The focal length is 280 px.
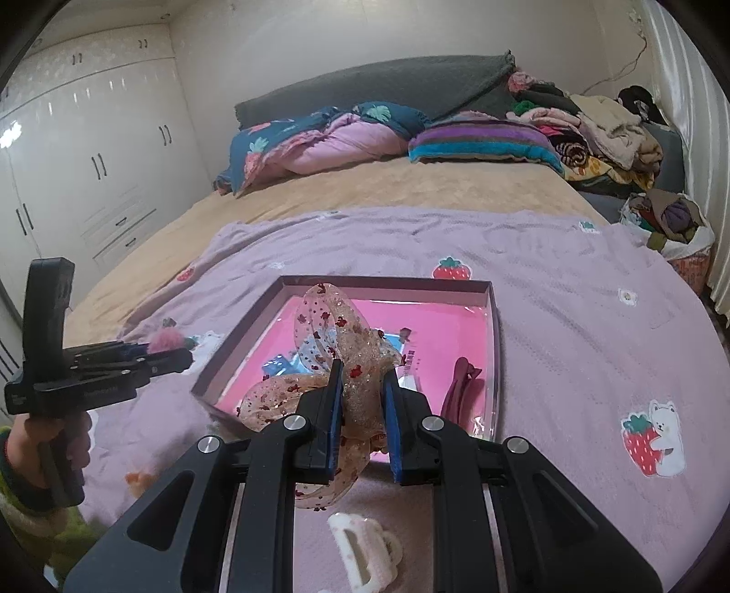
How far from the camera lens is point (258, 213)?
2.962 feet

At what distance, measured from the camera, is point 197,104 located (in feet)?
6.27

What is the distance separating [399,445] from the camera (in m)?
0.07

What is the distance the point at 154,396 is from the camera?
0.31 m

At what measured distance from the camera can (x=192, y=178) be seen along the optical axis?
225.5 centimetres

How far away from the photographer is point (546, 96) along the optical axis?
3.340 feet

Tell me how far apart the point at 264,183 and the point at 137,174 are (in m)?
1.58

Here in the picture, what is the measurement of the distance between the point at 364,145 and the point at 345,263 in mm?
904

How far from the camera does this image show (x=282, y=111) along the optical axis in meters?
1.76

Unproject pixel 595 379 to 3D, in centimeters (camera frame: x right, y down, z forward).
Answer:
(24.1, 8.3, 20.6)

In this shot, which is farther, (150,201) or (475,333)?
(150,201)

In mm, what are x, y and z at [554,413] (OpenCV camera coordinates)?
(177, 105, 198)

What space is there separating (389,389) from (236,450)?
0.188 ft

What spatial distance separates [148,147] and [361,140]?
2.11 metres

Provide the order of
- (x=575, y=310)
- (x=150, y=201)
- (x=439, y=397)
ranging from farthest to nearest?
(x=150, y=201) → (x=575, y=310) → (x=439, y=397)

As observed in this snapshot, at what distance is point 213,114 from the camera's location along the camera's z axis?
1976mm

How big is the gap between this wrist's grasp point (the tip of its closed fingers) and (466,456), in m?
0.07

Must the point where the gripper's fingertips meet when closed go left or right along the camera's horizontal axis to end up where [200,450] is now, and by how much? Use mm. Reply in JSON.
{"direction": "left", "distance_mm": 44}

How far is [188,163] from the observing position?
2162mm

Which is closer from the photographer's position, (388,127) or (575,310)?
(575,310)

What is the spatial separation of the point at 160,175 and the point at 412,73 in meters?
2.28

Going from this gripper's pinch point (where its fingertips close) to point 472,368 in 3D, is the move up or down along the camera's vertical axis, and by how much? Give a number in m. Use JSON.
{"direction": "down", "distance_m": 0.026}

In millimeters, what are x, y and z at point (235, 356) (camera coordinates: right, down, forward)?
(-165, 73, 332)

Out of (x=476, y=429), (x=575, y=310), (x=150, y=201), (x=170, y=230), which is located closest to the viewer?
(x=476, y=429)

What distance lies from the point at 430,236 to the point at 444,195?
0.27 m

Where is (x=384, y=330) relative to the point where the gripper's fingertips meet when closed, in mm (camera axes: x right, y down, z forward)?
(25, 1, 209)
